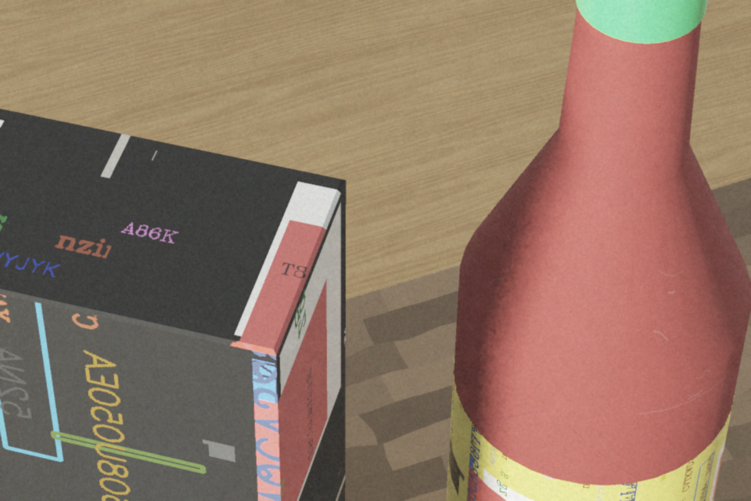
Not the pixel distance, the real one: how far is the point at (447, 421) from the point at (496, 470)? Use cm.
19.1 cm
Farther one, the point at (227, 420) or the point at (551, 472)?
the point at (551, 472)
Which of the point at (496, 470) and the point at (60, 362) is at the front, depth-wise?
the point at (60, 362)
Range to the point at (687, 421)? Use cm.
59.7 cm
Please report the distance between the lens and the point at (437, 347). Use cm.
83.4 cm
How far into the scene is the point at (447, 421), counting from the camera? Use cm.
81.2 cm
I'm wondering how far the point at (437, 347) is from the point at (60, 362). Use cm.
35.8 cm
